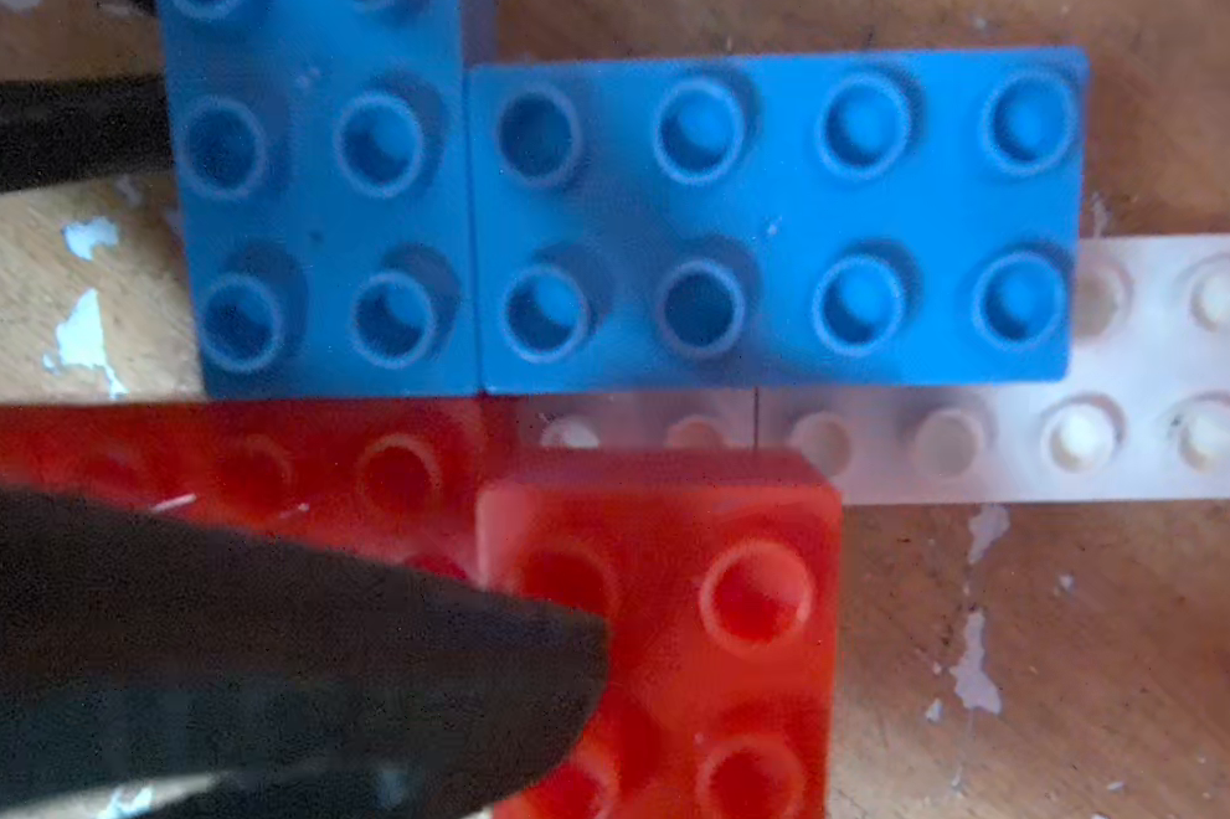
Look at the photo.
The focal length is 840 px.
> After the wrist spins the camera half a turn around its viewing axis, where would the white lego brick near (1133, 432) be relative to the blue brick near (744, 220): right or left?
left
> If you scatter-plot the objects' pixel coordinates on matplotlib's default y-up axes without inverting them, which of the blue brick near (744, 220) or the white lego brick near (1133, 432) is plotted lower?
the blue brick
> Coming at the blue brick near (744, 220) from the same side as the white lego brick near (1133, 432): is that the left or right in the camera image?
right
